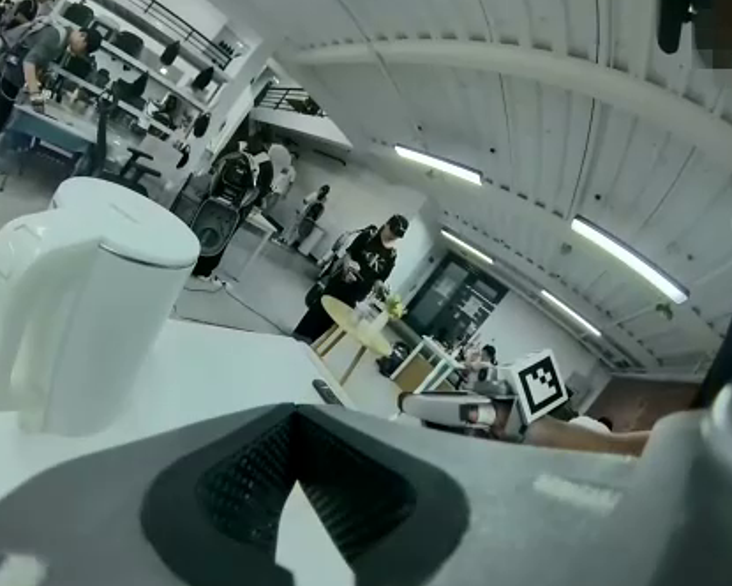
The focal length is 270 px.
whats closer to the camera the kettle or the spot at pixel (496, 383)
The kettle.
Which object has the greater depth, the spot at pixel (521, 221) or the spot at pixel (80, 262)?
The spot at pixel (521, 221).
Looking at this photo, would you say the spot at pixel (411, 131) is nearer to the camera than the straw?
Not in the image.
